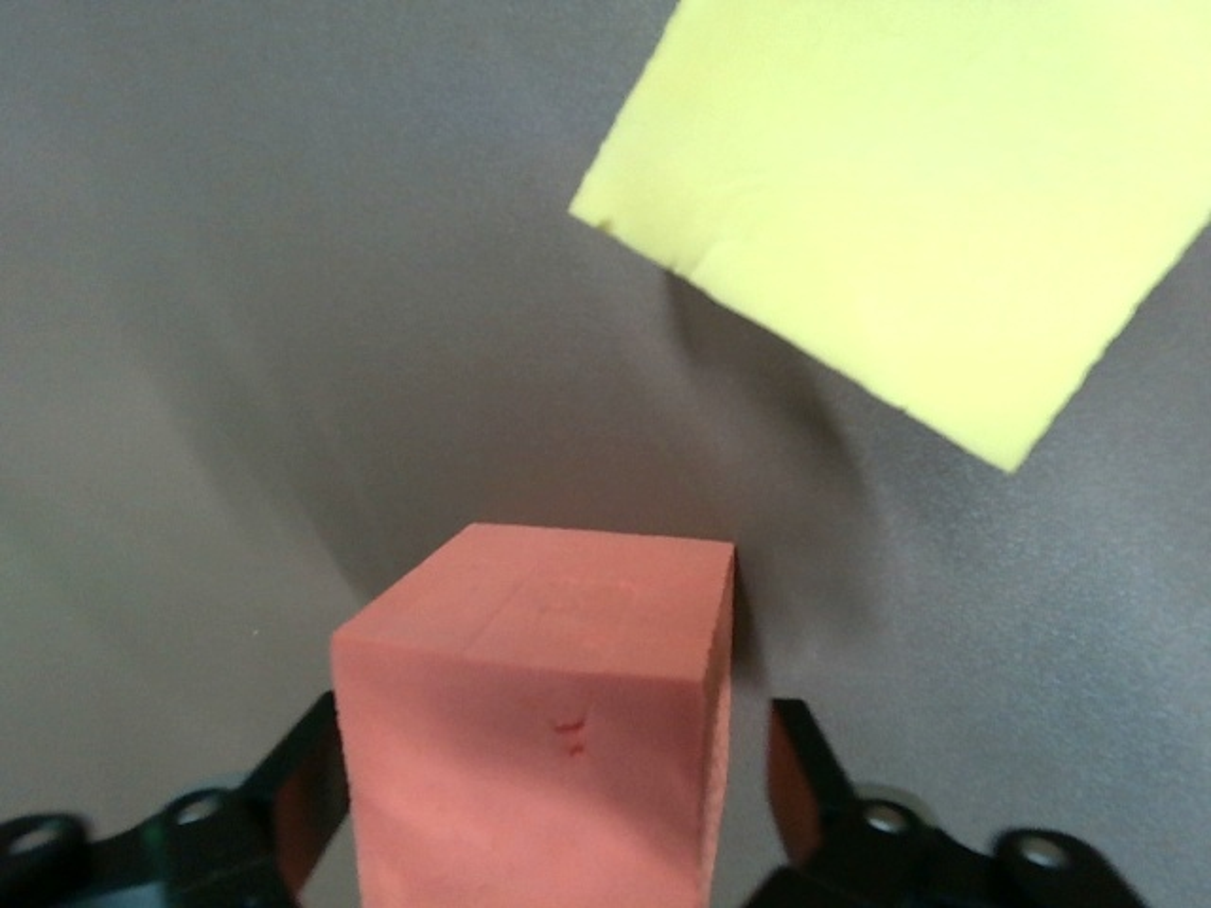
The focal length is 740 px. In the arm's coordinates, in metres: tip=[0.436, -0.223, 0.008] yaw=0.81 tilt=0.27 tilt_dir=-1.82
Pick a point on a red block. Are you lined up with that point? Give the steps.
Red block: pixel (536, 695)
Going straight down, the gripper lands at: (565, 738)
Offset right in the image ≈ 0.011 m (measured parallel to the ground, though from here the point appears left of the landing spot)
Offset up in the image ≈ 0.037 m
Image right, in the arm's axes = (cos(yaw), sin(yaw)) = (cos(0.81), sin(0.81)) = (0.689, 0.724)
Image up, in the arm's axes = (-sin(yaw), cos(yaw)) = (-0.724, 0.689)
Move = offset right · image right + offset up · image up = 0.011 · (0.689, 0.724) + 0.037 · (-0.724, 0.689) = (-0.019, 0.033) m
Target = tip + move = (0.436, -0.223) + (-0.019, 0.033) = (0.417, -0.190) m
Distance to move = √((-0.019)² + 0.033²) = 0.038 m
Lined up (within 0.02 m)? 0.038 ≥ 0.02, so no
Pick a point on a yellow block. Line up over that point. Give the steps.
Yellow block: pixel (943, 193)
Going straight down, the gripper lands at: (565, 738)
Offset right in the image ≈ 0.063 m
Offset up in the image ≈ 0.107 m
Image right, in the arm's axes = (cos(yaw), sin(yaw)) = (cos(0.81), sin(0.81)) = (0.689, 0.724)
Image up, in the arm's axes = (-sin(yaw), cos(yaw)) = (-0.724, 0.689)
Move = offset right · image right + offset up · image up = 0.063 · (0.689, 0.724) + 0.107 · (-0.724, 0.689) = (-0.034, 0.119) m
Target = tip + move = (0.436, -0.223) + (-0.034, 0.119) = (0.402, -0.104) m
Distance to move = √((-0.034)² + 0.119²) = 0.124 m
Lined up before moving (within 0.02 m)? 0.124 ≥ 0.02, so no
